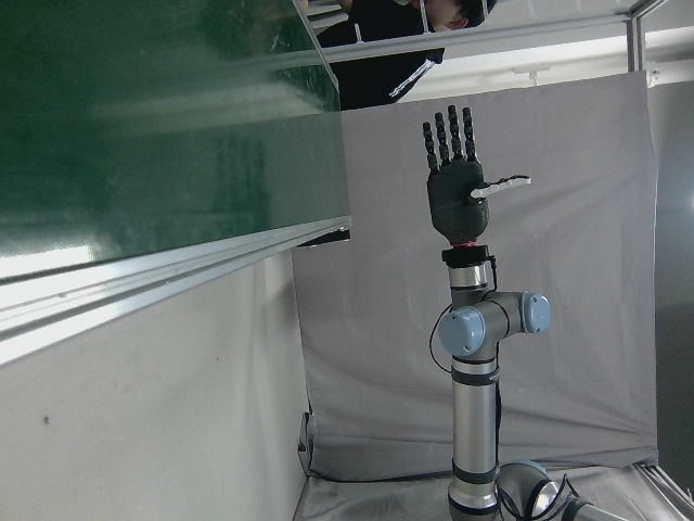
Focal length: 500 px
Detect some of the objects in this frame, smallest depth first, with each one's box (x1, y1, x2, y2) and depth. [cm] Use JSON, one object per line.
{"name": "metal frame", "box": [0, 216, 351, 366], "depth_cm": 12.8}
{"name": "green chalkboard", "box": [0, 0, 349, 281], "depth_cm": 17.9}
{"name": "metal frame", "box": [323, 0, 668, 71], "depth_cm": 120.2}
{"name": "gray curtain", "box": [293, 74, 657, 481], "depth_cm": 131.8}

